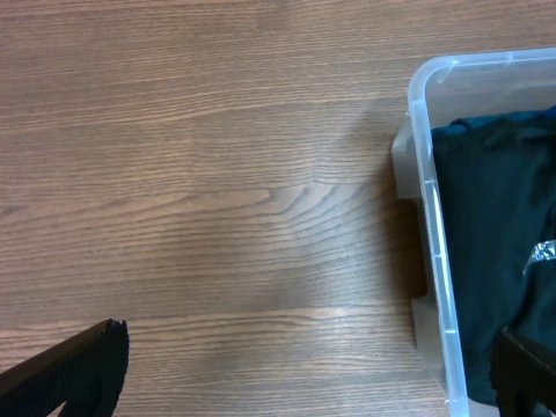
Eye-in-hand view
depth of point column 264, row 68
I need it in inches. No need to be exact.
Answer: 16
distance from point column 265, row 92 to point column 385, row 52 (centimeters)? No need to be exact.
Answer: 14
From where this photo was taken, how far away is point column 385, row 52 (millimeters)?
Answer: 400
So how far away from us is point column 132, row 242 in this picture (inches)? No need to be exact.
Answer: 16
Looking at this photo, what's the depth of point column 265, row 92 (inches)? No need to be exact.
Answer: 16
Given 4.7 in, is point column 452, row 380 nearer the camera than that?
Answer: No
